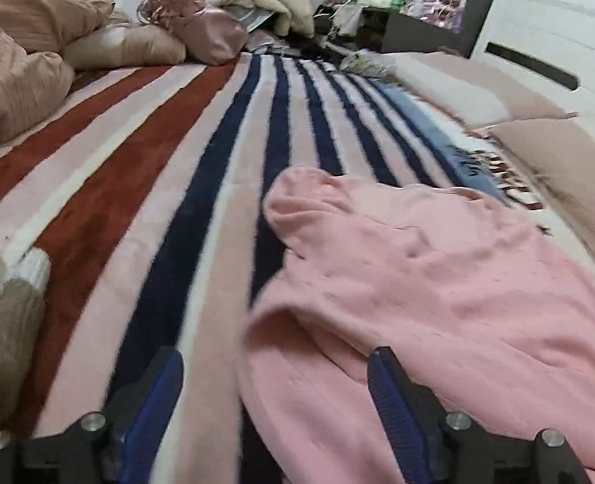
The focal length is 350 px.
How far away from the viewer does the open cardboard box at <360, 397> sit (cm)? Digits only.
Not in this picture
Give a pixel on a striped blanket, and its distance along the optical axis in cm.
<141, 195>, 29.4 cm
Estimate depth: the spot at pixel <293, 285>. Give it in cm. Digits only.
18.9
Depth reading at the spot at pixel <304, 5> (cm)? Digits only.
152.9
